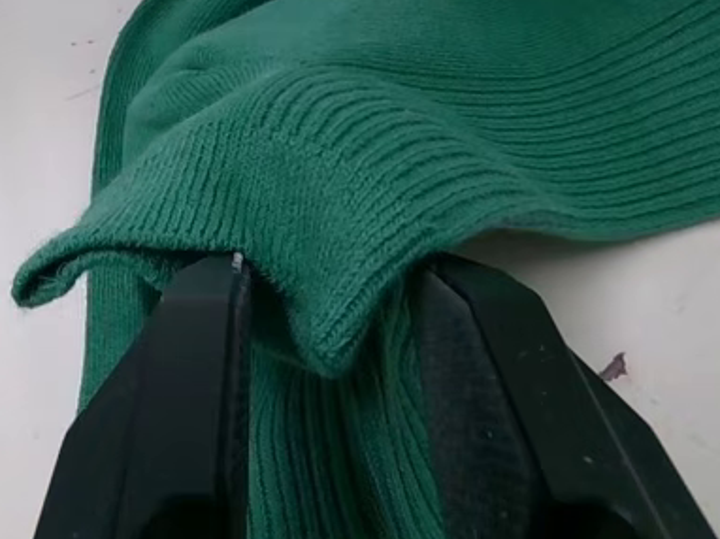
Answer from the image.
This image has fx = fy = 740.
Give the depth of pixel <180, 97> relative to the camera.
1. 0.07m
2. 0.14m
3. 0.03m
2.

the depth at pixel <639, 455>?
1. 0.30m
2. 0.14m
3. 0.07m
3.

How far does pixel <238, 409> sit from pixel <639, 455>?
1. 0.06m
2. 0.03m
2.

what's the real distance pixel <104, 464> to pixel <408, 123>
1. 0.06m
2. 0.02m
3. 0.10m
4. 0.04m
1.

